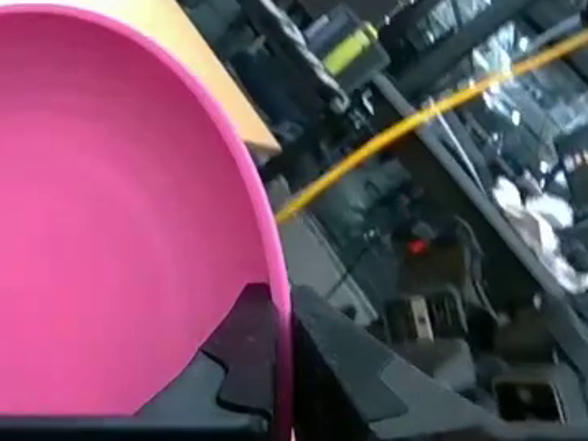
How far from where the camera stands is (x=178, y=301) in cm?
13.2

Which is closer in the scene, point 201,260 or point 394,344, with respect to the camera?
point 201,260

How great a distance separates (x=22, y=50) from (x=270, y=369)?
0.386 ft

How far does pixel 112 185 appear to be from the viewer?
0.142 m

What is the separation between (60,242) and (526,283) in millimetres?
839

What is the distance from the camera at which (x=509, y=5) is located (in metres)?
0.918

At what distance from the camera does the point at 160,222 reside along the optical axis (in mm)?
136

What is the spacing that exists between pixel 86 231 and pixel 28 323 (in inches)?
1.23

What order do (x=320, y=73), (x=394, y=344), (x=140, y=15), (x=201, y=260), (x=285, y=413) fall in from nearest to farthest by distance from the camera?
(x=285, y=413) < (x=201, y=260) < (x=394, y=344) < (x=140, y=15) < (x=320, y=73)

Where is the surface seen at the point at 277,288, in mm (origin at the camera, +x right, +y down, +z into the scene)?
(-3, 12, 96)

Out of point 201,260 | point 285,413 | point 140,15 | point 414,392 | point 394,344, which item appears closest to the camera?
point 414,392

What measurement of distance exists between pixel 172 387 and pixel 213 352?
1.1 centimetres

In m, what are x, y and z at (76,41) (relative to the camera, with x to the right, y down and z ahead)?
(-0.056, -0.046, 0.130)

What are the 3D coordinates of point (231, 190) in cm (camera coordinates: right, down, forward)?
(-1.4, -0.7, 12.0)

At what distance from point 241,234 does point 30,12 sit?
0.081 m

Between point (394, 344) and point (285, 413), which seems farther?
point (394, 344)

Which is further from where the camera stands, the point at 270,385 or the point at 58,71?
the point at 58,71

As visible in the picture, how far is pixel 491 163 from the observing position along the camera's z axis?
1025mm

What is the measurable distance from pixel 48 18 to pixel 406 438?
12.9cm

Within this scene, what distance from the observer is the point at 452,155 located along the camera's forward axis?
942mm

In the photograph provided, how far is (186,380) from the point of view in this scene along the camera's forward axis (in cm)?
6.5

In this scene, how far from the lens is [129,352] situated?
13.3cm

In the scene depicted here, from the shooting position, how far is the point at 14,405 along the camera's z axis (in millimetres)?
137
